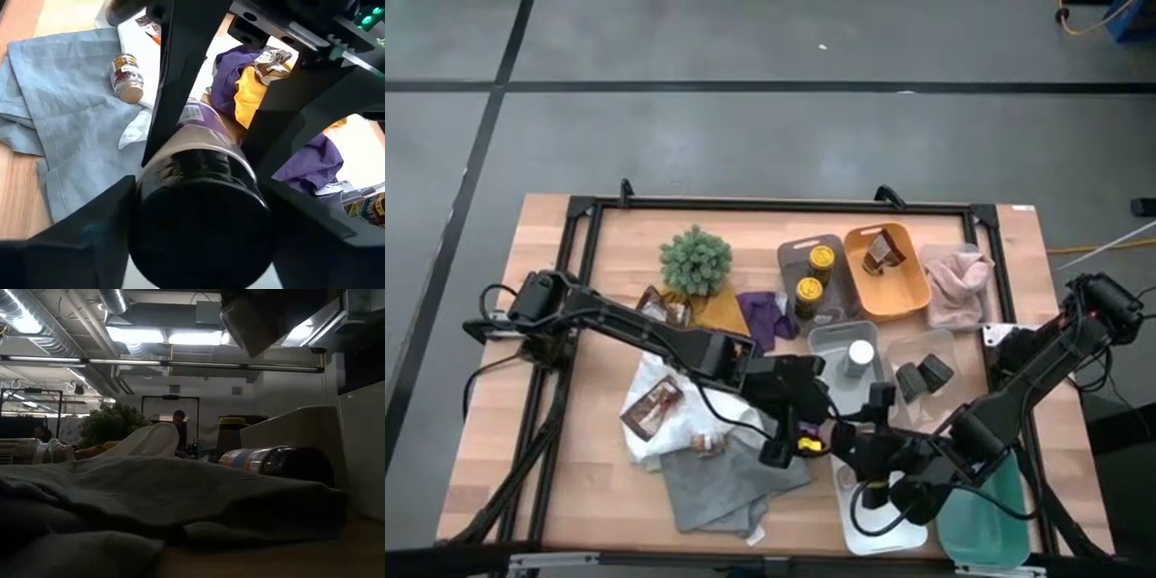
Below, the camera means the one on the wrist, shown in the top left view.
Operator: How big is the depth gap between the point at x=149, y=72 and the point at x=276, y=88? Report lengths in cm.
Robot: Around 21.9cm.
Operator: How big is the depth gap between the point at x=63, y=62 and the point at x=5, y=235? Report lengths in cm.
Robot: Around 10.5cm.
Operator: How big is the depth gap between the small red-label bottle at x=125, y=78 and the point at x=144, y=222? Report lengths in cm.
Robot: Around 24.1cm.
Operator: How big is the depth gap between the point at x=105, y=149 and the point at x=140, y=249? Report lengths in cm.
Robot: Around 19.7cm.
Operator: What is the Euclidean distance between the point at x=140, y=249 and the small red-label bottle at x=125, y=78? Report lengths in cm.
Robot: Around 27.4cm.
